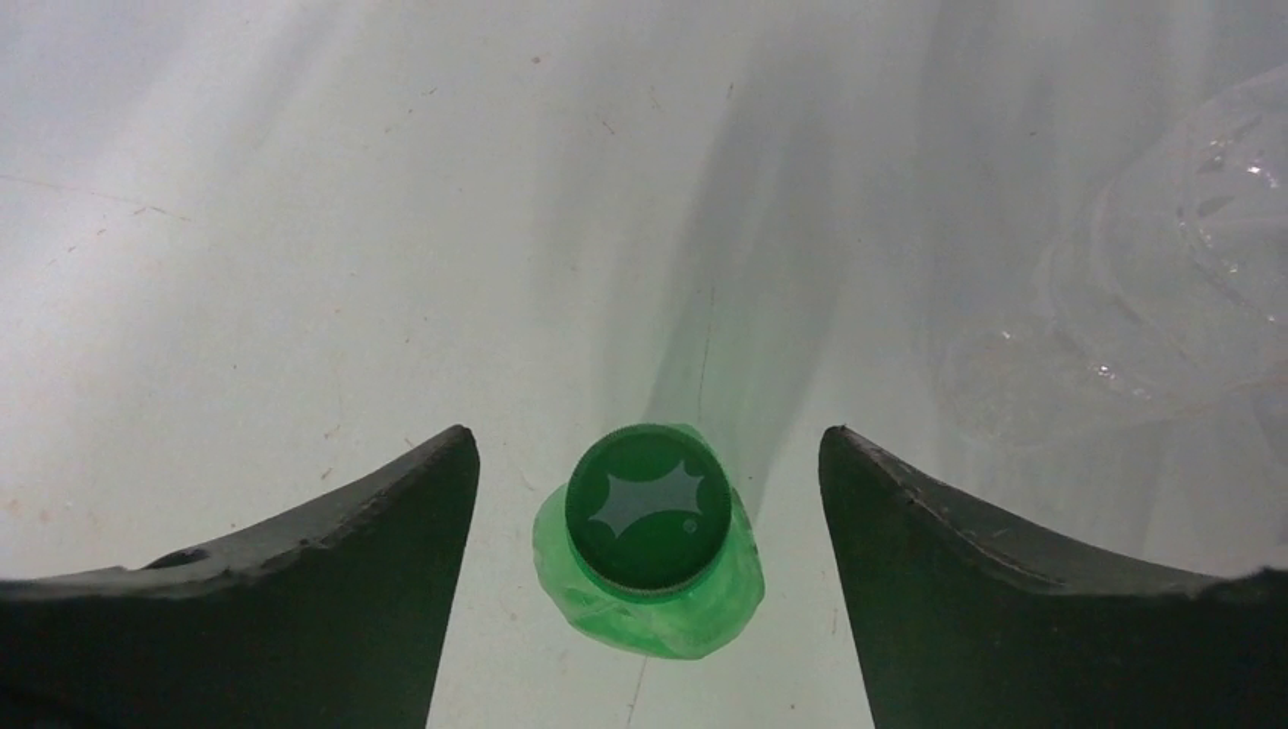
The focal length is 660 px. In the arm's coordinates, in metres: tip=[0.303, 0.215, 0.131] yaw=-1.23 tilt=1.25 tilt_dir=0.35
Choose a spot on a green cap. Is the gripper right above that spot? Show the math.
Green cap: pixel (650, 501)
Where the gripper would land: (666, 519)
Offset right in the picture ≈ 0.003 m
Offset up in the picture ≈ -0.019 m (as if seen from straight overhead; perspective puts the point's pixel above the landing spot)
Picture right, in the arm's axes = (cos(yaw), sin(yaw)) = (cos(-1.23), sin(-1.23)) = (0.334, -0.942)
Picture up, in the arm's axes = (-sin(yaw), cos(yaw)) = (0.942, 0.334)
Move = offset right × picture right + offset up × picture up = 0.003 × (0.334, -0.942) + (-0.019) × (0.942, 0.334) = (-0.017, -0.009) m
Goal = tip + move = (0.303, 0.215) + (-0.017, -0.009) = (0.286, 0.206) m
Length of the move = √((-0.017)² + (-0.009)²) = 0.019 m
Lined up (within 0.02 m)? 0.019 < 0.02, so yes
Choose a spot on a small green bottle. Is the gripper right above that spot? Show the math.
Small green bottle: pixel (650, 577)
Where the gripper would land: (666, 519)
Offset right in the picture ≈ 0.003 m
Offset up in the picture ≈ -0.032 m
Picture right, in the arm's axes = (cos(yaw), sin(yaw)) = (cos(-1.23), sin(-1.23)) = (0.334, -0.942)
Picture up, in the arm's axes = (-sin(yaw), cos(yaw)) = (0.942, 0.334)
Move = offset right × picture right + offset up × picture up = 0.003 × (0.334, -0.942) + (-0.032) × (0.942, 0.334) = (-0.029, -0.014) m
Goal = tip + move = (0.303, 0.215) + (-0.029, -0.014) = (0.274, 0.201) m
Length of the move = √((-0.029)² + (-0.014)²) = 0.032 m
Lined up (within 0.02 m)? 0.032 ≥ 0.02, so no
